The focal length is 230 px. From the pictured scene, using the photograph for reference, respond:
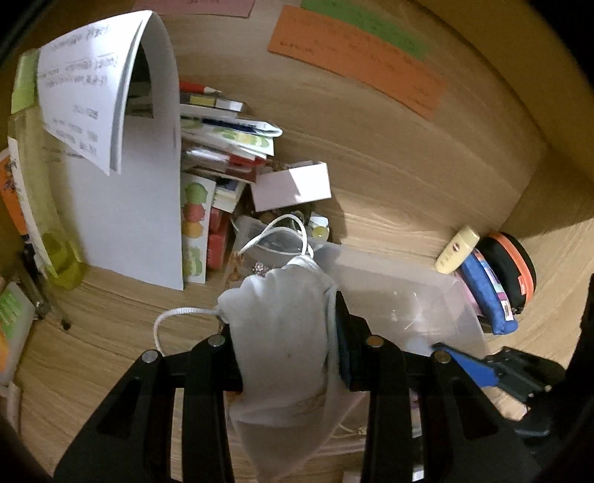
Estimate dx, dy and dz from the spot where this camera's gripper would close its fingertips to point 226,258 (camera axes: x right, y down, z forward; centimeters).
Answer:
(-7.2, -1.7, 9.8)

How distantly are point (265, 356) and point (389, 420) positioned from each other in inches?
2.13

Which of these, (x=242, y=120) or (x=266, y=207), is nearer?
(x=242, y=120)

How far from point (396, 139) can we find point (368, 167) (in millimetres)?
53

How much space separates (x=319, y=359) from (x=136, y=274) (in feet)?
0.627

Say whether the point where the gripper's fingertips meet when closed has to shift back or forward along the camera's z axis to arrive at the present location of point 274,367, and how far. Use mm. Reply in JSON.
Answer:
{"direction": "back", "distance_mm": 50}

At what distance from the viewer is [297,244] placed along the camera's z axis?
0.199 metres

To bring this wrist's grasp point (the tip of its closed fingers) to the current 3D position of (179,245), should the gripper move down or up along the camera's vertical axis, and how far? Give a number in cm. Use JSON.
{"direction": "up", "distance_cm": 3.1}

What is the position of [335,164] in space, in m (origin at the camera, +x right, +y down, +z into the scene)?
(0.047, -0.093, 0.264)

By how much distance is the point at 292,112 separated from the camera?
22.0cm

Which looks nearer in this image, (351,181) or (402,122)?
(402,122)

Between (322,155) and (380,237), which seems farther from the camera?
(380,237)

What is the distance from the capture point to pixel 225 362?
0.078m

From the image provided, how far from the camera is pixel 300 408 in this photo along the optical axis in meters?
0.078

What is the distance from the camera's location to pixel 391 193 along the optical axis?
0.967 ft

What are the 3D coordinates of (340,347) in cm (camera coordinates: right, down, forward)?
(1.8, 4.4, 8.7)

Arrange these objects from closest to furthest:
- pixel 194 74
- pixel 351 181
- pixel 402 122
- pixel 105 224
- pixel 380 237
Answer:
pixel 105 224 < pixel 194 74 < pixel 402 122 < pixel 351 181 < pixel 380 237

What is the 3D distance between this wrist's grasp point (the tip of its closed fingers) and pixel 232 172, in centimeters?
9.9

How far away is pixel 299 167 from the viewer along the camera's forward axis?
0.640 ft

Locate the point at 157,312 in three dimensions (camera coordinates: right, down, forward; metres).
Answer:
(-0.125, 0.064, 0.171)

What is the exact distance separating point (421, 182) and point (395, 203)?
0.051 m

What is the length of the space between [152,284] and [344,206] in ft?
0.826

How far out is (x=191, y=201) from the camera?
0.159 meters

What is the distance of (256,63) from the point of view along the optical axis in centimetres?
17.9

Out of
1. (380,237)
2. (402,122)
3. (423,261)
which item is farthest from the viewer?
(423,261)

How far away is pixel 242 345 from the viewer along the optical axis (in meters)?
0.083

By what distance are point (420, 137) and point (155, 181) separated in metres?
0.291
